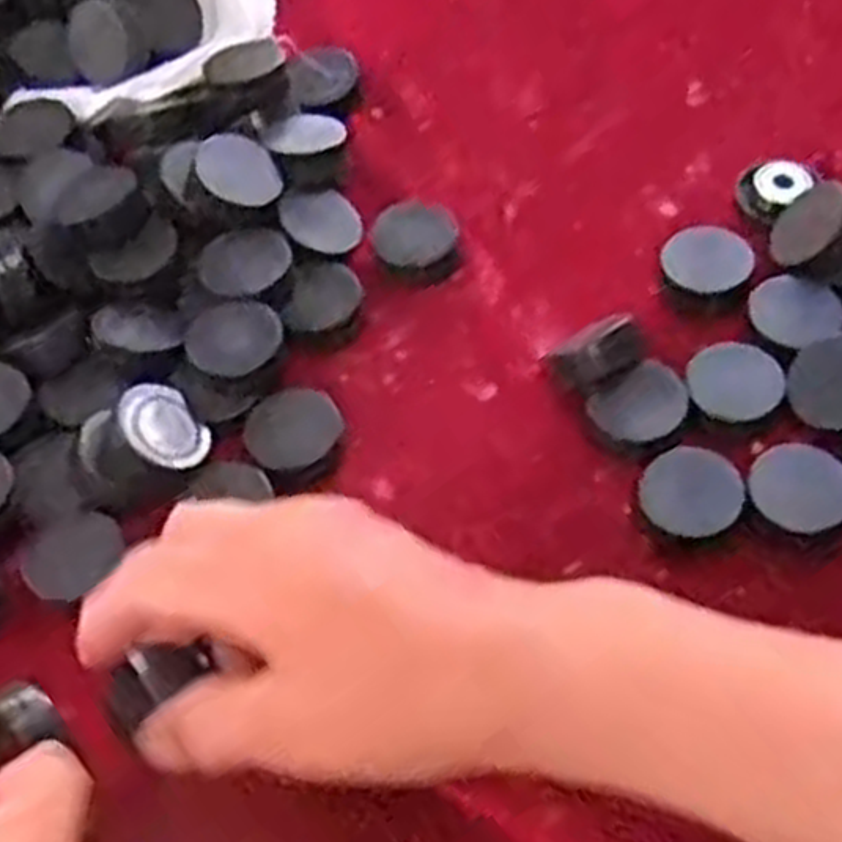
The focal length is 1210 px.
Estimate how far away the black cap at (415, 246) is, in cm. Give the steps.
Edge pixels: (368, 241), (460, 241)
Real size ~ 3.4 cm
Size in the image = 460 - 368 = 92 px
Depth = focal length * real size / size in the image = 1210 * 3.4 / 92 = 44.7 cm
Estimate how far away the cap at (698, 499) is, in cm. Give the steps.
Edge pixels: (636, 495), (746, 495)
Real size ~ 3.5 cm
Size in the image = 746 - 636 = 110 px
Depth = focal length * real size / size in the image = 1210 * 3.5 / 110 = 38.5 cm
